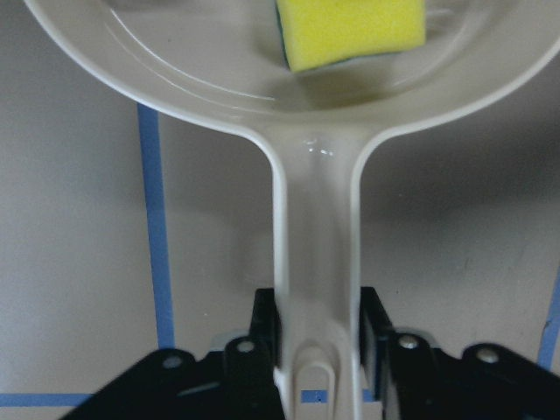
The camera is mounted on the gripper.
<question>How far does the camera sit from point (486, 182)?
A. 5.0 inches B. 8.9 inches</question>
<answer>B. 8.9 inches</answer>
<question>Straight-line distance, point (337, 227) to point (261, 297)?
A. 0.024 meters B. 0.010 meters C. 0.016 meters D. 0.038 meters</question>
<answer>D. 0.038 meters</answer>
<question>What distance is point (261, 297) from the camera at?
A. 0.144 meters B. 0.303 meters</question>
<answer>A. 0.144 meters</answer>
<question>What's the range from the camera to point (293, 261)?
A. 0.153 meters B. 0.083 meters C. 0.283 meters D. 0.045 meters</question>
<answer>A. 0.153 meters</answer>
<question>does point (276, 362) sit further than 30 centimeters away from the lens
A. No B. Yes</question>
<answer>A. No</answer>
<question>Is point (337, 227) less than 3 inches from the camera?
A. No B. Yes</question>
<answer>A. No</answer>
